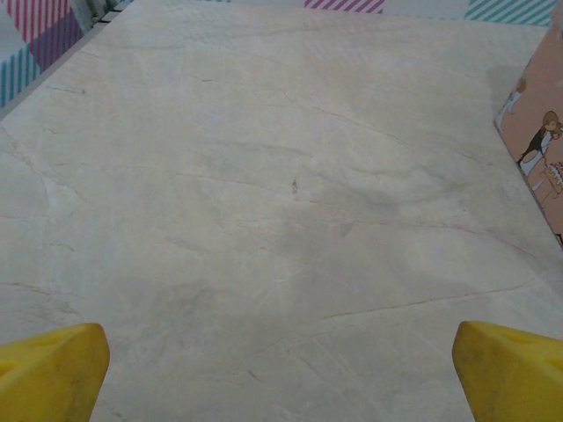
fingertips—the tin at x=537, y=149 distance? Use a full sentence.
The Euclidean distance from the gripper fingertips to the tin at x=537, y=149 is 19.9 cm.

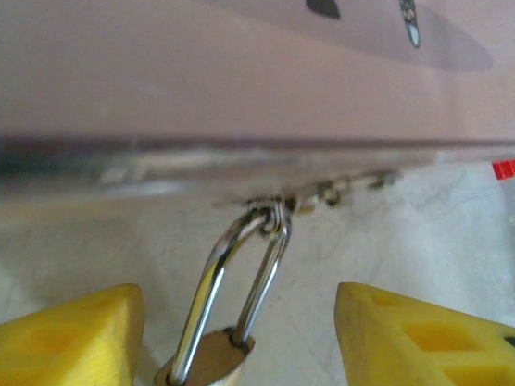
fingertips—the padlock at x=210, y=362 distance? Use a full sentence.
The Euclidean distance from the gripper fingertips to the padlock at x=210, y=362 is 1.5 cm.

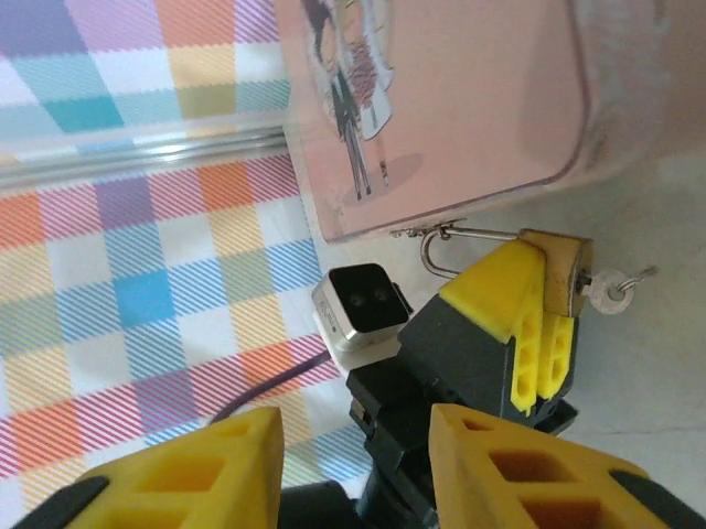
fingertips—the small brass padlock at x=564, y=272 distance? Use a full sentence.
The Euclidean distance from the gripper fingertips to the small brass padlock at x=564, y=272 is 10.5 cm.

